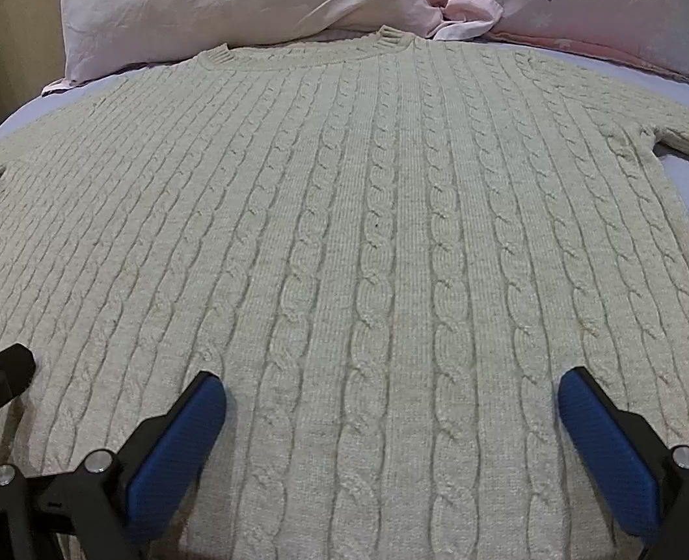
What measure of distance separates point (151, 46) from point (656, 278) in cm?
52.3

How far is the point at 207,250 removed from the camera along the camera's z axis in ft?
0.54

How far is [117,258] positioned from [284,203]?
87 mm

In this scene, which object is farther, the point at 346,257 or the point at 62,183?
the point at 62,183

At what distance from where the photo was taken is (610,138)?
19.4 centimetres

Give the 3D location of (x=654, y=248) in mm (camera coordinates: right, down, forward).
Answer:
(138, -13, 139)

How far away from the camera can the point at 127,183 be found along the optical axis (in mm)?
214

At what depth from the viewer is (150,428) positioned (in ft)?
0.27

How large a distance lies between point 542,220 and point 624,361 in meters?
0.07

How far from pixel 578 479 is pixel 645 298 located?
0.08 m

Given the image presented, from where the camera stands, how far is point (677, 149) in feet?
0.66

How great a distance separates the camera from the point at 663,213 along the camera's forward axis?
0.15 m

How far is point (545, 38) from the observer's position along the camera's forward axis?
34.8 centimetres

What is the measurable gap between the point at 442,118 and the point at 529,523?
220 mm

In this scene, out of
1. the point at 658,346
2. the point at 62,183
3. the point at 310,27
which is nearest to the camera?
the point at 658,346

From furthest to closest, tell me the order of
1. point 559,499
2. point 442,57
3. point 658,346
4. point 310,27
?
point 310,27 → point 442,57 → point 658,346 → point 559,499

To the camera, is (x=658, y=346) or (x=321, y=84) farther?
(x=321, y=84)

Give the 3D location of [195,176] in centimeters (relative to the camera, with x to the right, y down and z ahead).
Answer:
(-8.4, -5.6, 20.7)

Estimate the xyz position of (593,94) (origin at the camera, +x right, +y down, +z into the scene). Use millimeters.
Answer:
(192, -147, 244)

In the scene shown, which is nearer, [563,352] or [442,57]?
[563,352]

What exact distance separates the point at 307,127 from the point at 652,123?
0.23 meters

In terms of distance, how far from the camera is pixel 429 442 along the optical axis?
0.10 m

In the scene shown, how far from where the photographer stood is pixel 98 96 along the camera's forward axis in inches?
13.87
